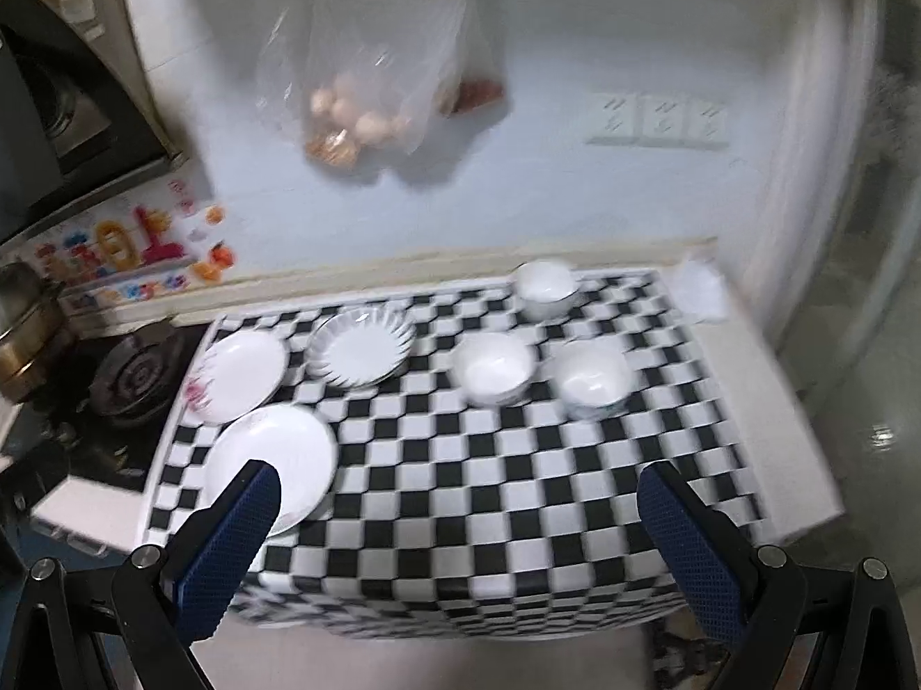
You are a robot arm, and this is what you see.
distance camera to the black cooktop at [111, 453] ... 57.4 cm
the small white bowl at [490, 365] width ... 12.1 cm
